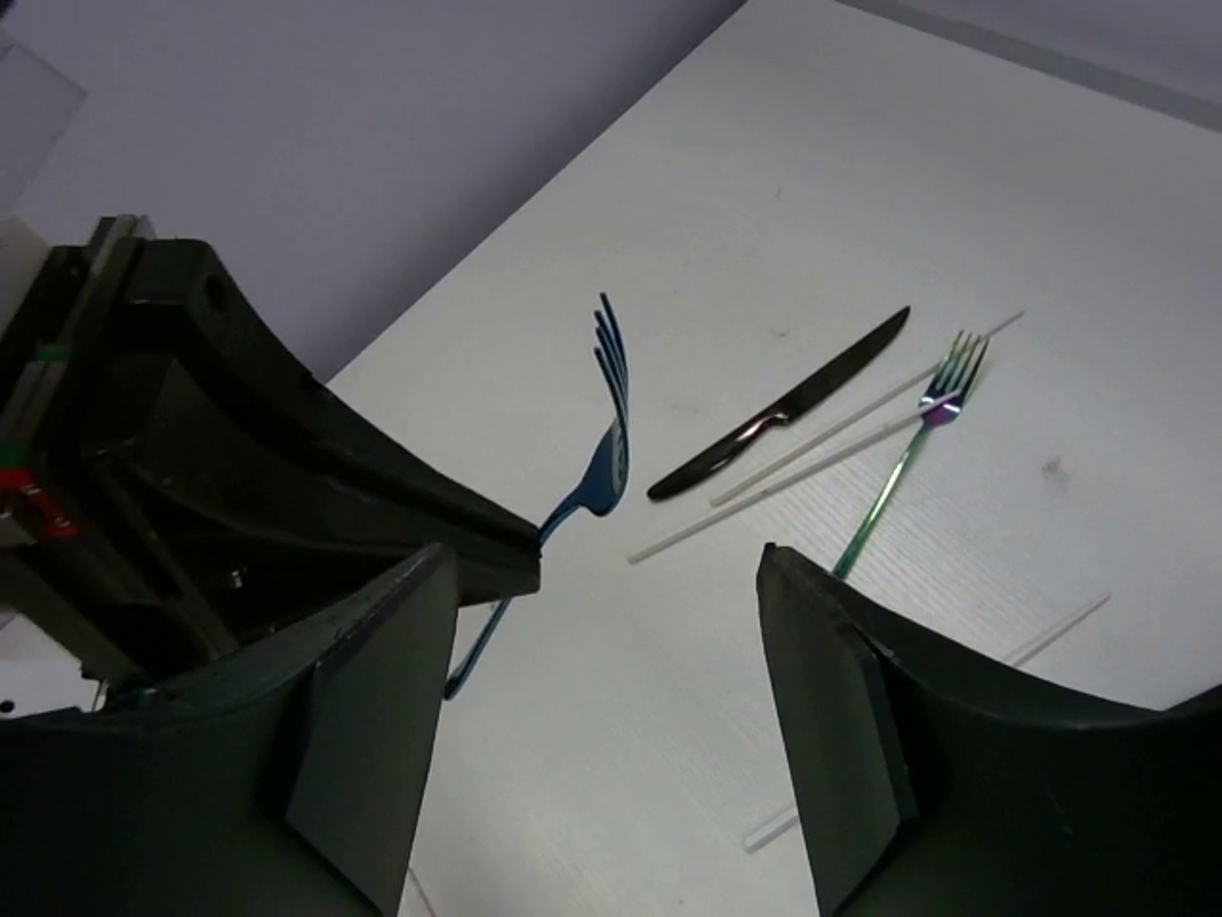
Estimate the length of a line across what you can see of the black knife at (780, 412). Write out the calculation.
Real size ≈ 20.1 cm
Endpoints: (658, 499), (904, 325)
Size in pixels = √((904 − 658)² + (499 − 325)²) = 301 px
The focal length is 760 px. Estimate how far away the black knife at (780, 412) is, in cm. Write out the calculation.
Depth = focal length × real size ÷ size in pixels = 760 × 20.1 ÷ 301 = 50.8 cm
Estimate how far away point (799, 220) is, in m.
0.569
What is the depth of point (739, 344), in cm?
53.8
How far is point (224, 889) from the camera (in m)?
0.067
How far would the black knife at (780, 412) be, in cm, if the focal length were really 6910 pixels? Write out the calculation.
Depth = focal length × real size ÷ size in pixels = 6910 × 20.1 ÷ 301 = 461.4 cm
